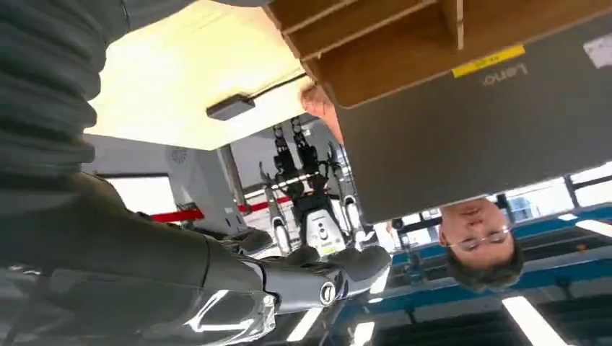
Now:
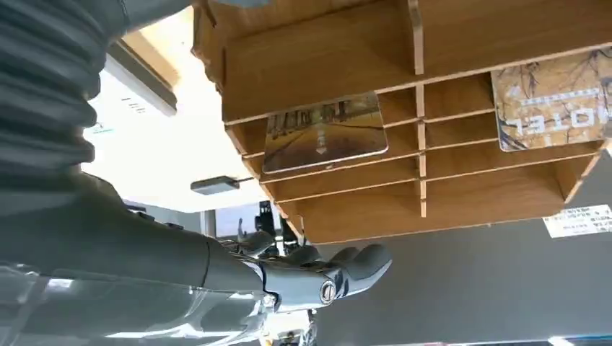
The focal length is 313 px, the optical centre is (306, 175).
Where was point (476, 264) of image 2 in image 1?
[514, 112]
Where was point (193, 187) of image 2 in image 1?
[209, 112]
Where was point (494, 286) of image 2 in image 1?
[535, 129]
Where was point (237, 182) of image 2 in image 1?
[252, 100]
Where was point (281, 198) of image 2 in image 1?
[310, 52]
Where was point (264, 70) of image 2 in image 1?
out of view
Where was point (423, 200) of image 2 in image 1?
[459, 23]
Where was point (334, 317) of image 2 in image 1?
[377, 193]
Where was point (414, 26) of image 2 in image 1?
out of view
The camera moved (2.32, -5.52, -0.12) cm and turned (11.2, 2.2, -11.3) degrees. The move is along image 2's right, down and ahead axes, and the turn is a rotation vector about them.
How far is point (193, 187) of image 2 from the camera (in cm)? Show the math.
Same point in image 1: (209, 112)
Lens distortion: small
Corrected for the turn = (209, 112) rotated by (-11.2, -2.2, 11.3) degrees = (207, 155)
Disparity in y = 155 − 187 = -32 px
Pixels from centre = 155 − 175 = -20 px
Depth = (focal length × move down − pixels from centre × move ahead) ÷ disparity = (313 × (-5.52) − (-20) × (-0.12)) ÷ (-32) = (-1727.76 − 2.4) ÷ (-32) = -1730.16 ÷ (-32) = 54.1 cm
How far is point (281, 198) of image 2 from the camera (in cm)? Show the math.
Same point in image 1: (310, 52)
Lens distortion: small
Corrected for the turn = (310, 52) rotated by (-11.2, -2.2, 11.3) degrees = (315, 120)
Disparity in y = 120 − 198 = -78 px
Pixels from centre = 120 − 175 = -55 px
Depth = (focal length × move down − pixels from centre × move ahead) ÷ disparity = (313 × (-5.52) − (-55) × (-0.12)) ÷ (-78) = (-1727.76 − 6.6) ÷ (-78) = -1734.36 ÷ (-78) = 22.2 cm
